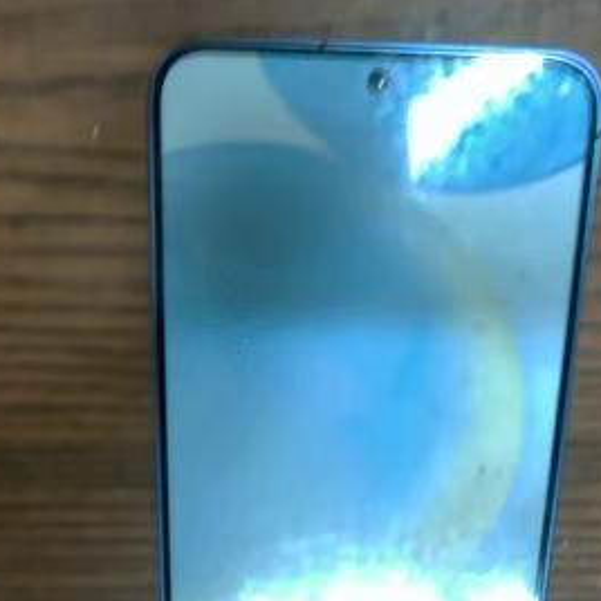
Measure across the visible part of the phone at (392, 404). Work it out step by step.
Actual size ≈ 7.7 cm
Endpoints: (160, 404), (566, 404)
Size in the image = 566 - 160 = 406 px
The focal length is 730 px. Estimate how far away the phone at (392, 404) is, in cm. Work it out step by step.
Depth = focal length · actual size / size in the image = 730 · 7.7 / 406 = 13.8 cm
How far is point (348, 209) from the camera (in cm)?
12.8
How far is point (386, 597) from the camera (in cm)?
14.9
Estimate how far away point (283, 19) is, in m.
0.125
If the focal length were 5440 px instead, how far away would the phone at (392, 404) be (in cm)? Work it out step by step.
Depth = focal length · actual size / size in the image = 5440 · 7.7 / 406 = 103.2 cm
